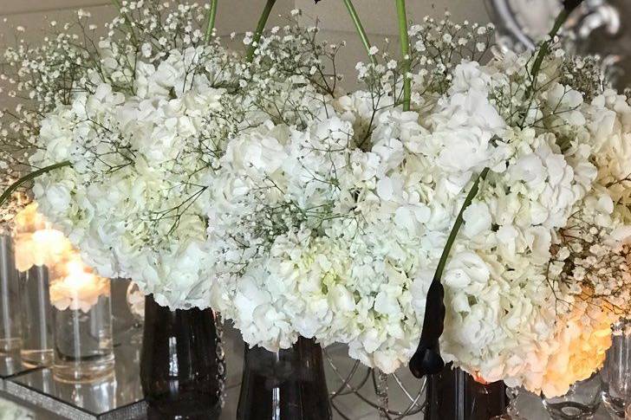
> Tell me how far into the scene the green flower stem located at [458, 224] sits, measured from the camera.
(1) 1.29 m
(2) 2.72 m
1
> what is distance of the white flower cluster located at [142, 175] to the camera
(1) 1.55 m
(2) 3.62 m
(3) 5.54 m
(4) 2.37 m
1
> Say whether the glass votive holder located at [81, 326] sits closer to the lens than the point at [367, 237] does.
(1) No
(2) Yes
1
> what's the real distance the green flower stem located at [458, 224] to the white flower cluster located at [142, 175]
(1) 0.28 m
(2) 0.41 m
2
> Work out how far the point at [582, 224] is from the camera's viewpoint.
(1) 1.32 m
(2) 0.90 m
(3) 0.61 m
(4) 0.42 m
1
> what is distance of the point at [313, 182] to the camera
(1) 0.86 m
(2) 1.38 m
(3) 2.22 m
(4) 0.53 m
2
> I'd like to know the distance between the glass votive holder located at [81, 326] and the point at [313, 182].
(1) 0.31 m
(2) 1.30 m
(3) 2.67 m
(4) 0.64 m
4
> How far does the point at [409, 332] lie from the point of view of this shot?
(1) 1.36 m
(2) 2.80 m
1
